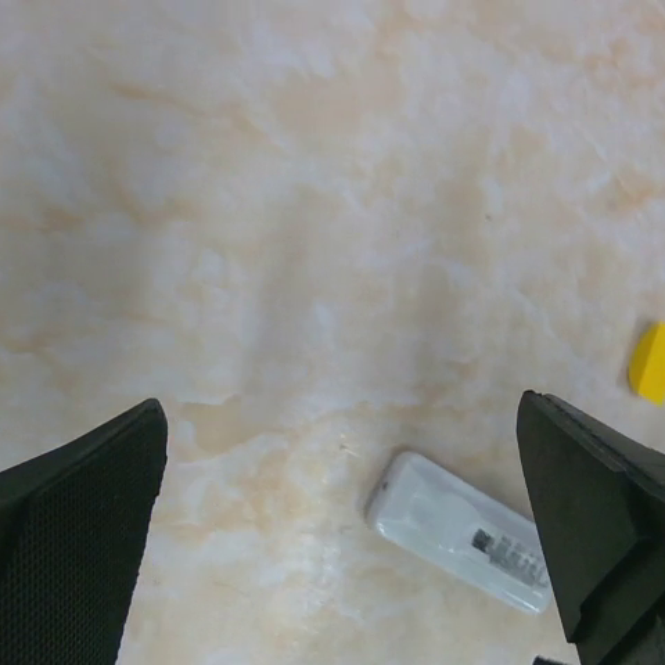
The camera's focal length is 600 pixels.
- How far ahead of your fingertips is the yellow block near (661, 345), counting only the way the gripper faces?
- 170 mm
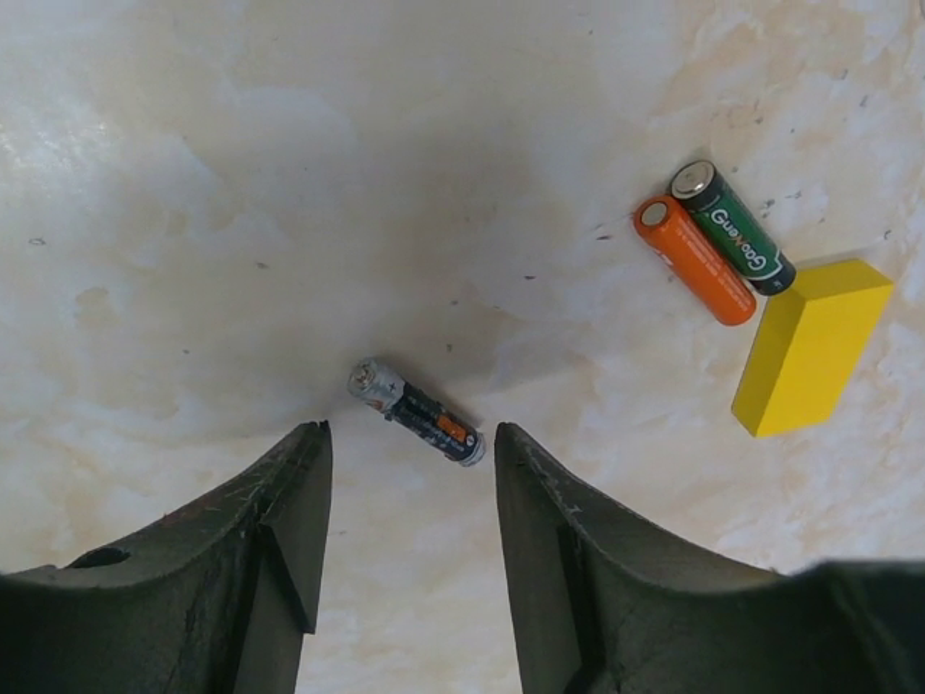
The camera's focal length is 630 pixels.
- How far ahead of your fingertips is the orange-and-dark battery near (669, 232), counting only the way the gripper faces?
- 24 mm
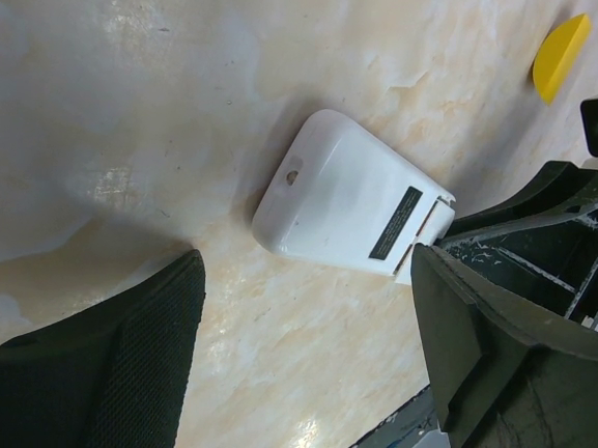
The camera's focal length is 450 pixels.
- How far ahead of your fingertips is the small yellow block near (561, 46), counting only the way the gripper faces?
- 162 mm
